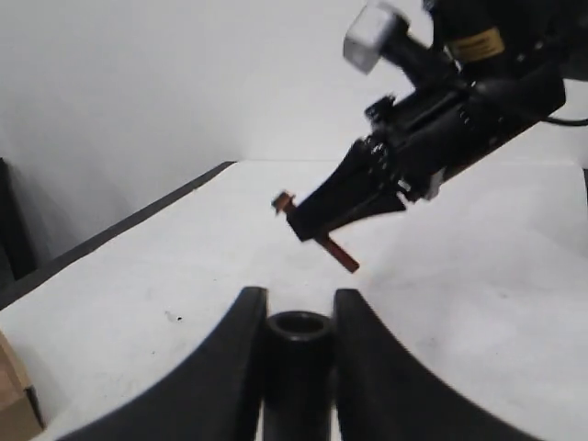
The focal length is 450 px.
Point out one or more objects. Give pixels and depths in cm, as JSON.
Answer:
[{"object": "black sleeve", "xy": [296, 367], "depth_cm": 10.2}]

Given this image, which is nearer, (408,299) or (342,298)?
(342,298)

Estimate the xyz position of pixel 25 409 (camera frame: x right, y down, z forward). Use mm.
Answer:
(-199, 154, 338)

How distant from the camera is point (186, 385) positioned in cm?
7.2

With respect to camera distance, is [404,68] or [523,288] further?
[523,288]

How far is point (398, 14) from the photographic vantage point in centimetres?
27.7

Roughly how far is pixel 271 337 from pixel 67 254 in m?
0.618

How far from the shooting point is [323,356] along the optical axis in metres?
0.103

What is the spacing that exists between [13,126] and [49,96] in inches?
8.37

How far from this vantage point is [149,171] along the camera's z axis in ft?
3.577

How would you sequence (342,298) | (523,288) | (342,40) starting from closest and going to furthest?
(342,298)
(523,288)
(342,40)

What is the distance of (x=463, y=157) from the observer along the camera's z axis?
275 millimetres

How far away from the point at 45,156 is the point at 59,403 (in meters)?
1.044

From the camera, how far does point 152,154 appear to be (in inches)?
41.69

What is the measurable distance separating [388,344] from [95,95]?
1.108 metres

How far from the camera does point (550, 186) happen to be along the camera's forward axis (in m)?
0.622

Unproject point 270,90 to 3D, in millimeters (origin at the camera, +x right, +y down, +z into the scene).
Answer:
(-45, -205, 843)

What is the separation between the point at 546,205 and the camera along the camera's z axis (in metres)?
0.572
